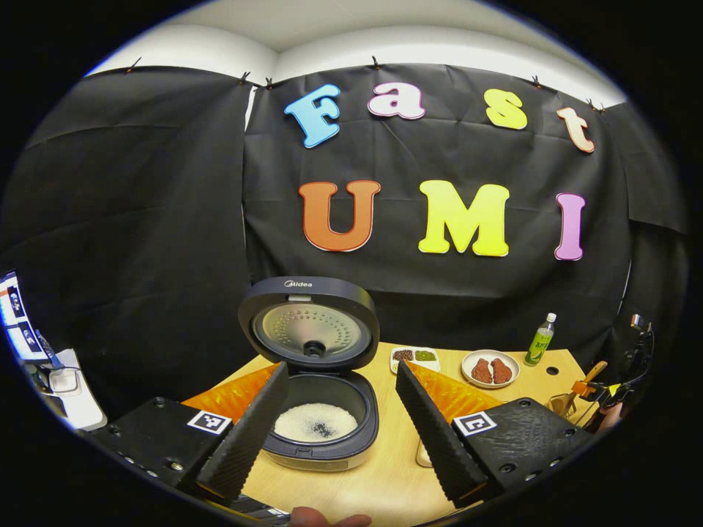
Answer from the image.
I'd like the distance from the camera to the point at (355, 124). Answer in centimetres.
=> 74.6 cm
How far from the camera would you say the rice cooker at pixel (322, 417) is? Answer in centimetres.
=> 35.4 cm
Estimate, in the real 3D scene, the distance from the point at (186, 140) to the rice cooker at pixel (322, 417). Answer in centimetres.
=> 105.7 cm
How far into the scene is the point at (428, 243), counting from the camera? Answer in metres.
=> 0.774 m
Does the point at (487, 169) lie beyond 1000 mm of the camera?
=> no
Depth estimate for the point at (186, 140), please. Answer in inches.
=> 23.3 in
